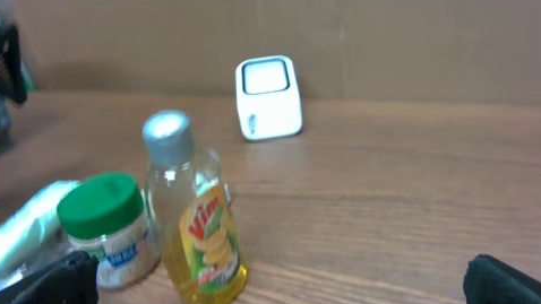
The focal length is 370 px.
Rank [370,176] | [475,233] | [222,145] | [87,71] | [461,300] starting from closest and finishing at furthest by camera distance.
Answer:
[461,300]
[475,233]
[370,176]
[222,145]
[87,71]

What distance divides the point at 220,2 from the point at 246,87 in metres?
0.194

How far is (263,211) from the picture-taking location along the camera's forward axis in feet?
1.331

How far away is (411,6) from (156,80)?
1.730 feet

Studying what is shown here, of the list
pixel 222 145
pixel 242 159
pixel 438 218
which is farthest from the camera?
pixel 222 145

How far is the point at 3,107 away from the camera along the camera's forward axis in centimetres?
62.9

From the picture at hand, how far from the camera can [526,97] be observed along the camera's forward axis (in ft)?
1.673

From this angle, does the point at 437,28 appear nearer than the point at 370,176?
No

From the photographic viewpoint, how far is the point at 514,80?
50.6 cm

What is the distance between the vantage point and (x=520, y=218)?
33.9cm

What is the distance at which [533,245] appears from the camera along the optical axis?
310 mm

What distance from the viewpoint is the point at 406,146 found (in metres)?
0.475

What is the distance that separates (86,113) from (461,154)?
0.687 metres

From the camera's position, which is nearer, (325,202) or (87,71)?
(325,202)

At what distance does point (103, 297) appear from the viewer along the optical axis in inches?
13.32

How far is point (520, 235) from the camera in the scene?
12.67 inches

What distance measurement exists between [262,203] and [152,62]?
0.487 metres

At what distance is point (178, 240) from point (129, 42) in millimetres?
619

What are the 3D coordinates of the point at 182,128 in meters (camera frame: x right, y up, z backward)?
(-0.056, 0.016, -0.241)

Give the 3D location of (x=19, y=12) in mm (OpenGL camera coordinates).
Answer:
(-571, 318, -851)

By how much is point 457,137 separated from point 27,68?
1000 mm

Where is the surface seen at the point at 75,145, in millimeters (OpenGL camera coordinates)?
(-325, 12, -629)
